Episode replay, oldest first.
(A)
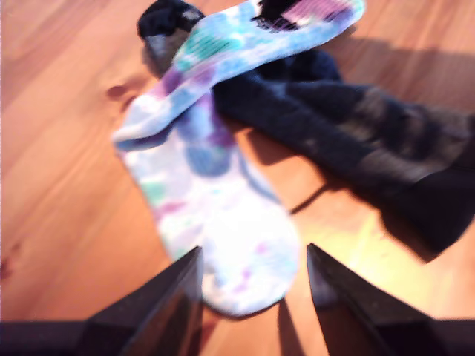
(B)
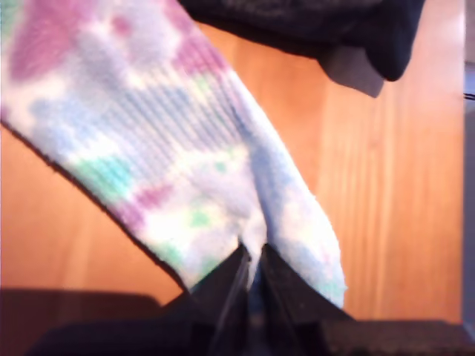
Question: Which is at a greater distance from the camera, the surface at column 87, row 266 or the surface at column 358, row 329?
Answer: The surface at column 87, row 266

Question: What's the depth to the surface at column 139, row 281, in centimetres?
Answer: 12.0 cm

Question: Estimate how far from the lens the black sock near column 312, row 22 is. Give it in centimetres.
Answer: 13.6 cm

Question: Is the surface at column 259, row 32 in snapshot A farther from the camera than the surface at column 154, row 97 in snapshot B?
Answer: Yes

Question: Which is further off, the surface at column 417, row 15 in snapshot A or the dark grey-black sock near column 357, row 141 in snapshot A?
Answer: The surface at column 417, row 15 in snapshot A

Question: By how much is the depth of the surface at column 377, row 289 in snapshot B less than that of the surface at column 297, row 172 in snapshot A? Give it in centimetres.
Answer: 6.7 cm

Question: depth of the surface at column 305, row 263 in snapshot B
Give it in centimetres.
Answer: 12.0 cm

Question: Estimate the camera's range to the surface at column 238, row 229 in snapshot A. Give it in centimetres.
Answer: 18.8 cm

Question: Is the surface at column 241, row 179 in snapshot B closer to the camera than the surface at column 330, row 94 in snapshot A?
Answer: Yes

